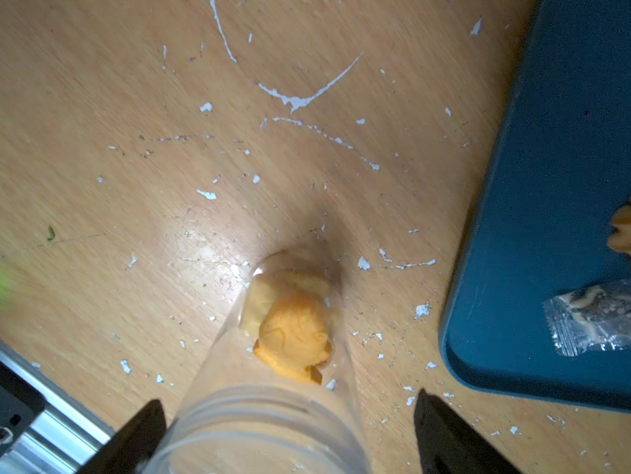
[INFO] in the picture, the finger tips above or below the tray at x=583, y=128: Below.
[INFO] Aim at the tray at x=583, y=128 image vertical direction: Up.
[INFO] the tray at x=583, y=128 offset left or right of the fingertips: 16 centimetres right.
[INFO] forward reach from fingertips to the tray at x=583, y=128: 11 centimetres.
